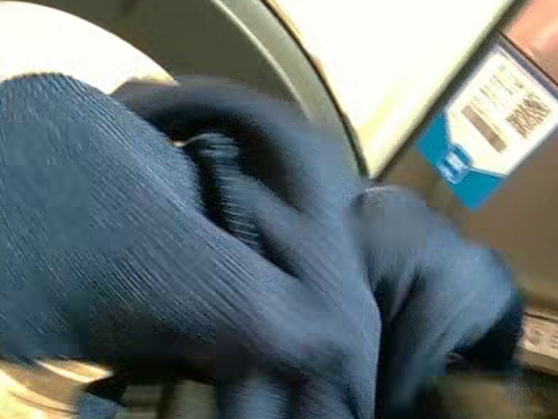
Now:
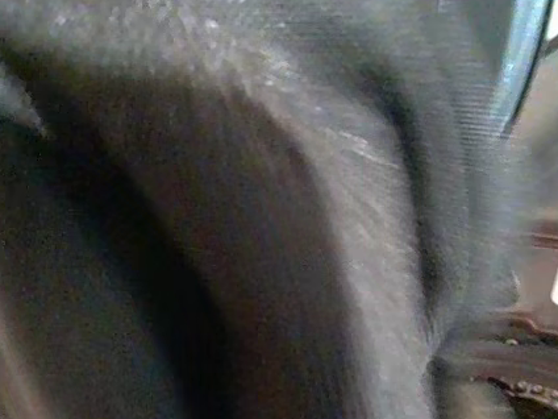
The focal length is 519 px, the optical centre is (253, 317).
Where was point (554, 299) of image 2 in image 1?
hidden
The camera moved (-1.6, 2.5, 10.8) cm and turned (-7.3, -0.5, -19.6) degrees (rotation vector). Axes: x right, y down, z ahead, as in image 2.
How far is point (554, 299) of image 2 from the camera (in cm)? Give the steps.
Same point in image 1: hidden, so can't triangulate
Depth by eye: about 25.3 cm
